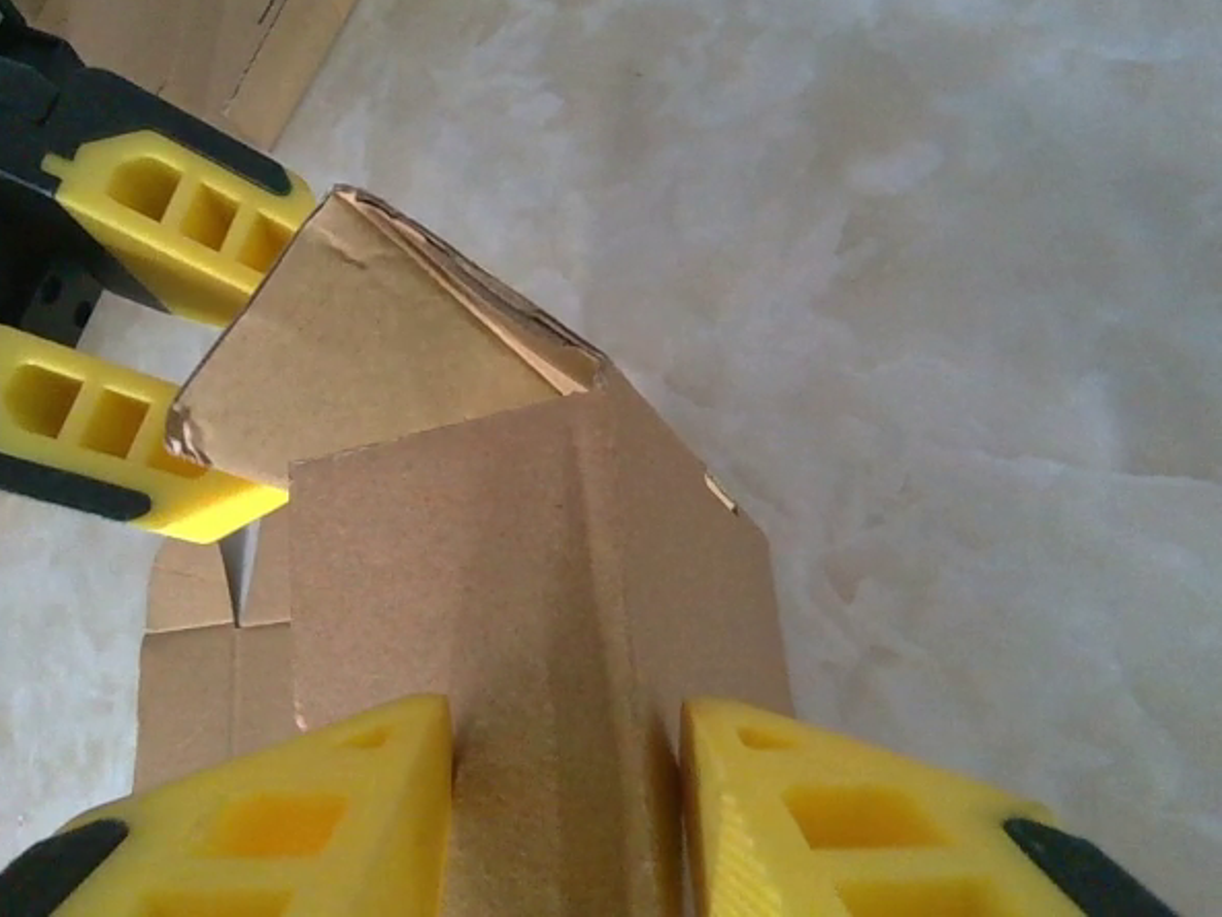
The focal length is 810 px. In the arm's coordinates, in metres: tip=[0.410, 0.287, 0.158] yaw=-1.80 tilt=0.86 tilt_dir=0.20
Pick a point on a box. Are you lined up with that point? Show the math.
Box: pixel (514, 547)
Spot straight below the gripper: (568, 737)
Offset right in the image ~ -0.004 m
Offset up in the image ~ 0.022 m
Image right, in the arm's axes = (cos(yaw), sin(yaw)) = (cos(-1.80), sin(-1.80)) = (-0.227, -0.974)
Image up, in the arm's axes = (-sin(yaw), cos(yaw)) = (0.974, -0.227)
Move = offset right * image right + offset up * image up = -0.004 * (-0.227, -0.974) + 0.022 * (0.974, -0.227) = (0.022, -0.001) m
Target = tip + move = (0.410, 0.287) + (0.022, -0.001) = (0.432, 0.286) m
Length of the move = sqrt(0.022**2 + (-0.001)**2) = 0.022 m
Lined up (within 0.02 m)? 0.022 >= 0.02, so no
